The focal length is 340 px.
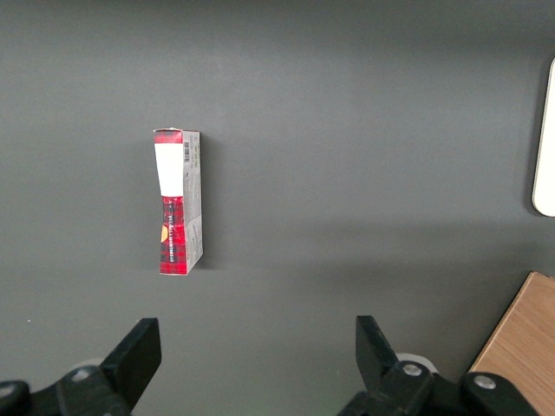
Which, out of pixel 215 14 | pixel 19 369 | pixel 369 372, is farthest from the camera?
pixel 19 369

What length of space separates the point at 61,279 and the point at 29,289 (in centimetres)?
6.1

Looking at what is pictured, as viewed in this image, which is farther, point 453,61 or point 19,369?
point 19,369

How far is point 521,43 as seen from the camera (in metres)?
0.498

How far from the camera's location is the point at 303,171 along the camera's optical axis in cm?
53.8

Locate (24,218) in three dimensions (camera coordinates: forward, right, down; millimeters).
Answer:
(551, -421, 10)

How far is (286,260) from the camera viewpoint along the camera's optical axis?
22.50 inches

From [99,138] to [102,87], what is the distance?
0.076m

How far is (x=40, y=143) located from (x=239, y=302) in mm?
409

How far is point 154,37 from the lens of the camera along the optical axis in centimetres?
49.4

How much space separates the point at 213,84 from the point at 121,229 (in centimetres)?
27.9

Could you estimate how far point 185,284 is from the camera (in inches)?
22.86

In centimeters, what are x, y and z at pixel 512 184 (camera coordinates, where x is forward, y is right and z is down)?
(54.2, 37.8, -4.6)

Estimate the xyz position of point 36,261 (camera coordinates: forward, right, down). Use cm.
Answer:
(56.8, -41.3, 8.3)

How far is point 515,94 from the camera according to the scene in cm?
51.2

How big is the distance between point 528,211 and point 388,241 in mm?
236

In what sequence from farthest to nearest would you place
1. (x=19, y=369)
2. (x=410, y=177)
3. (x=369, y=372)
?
(x=19, y=369), (x=410, y=177), (x=369, y=372)

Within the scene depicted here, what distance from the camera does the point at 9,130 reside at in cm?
52.0

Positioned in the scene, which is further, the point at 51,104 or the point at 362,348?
the point at 51,104

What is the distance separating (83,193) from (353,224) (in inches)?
17.44

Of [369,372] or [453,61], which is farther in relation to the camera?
[453,61]

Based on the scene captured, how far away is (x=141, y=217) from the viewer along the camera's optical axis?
551 millimetres

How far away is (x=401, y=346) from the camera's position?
2.127 feet
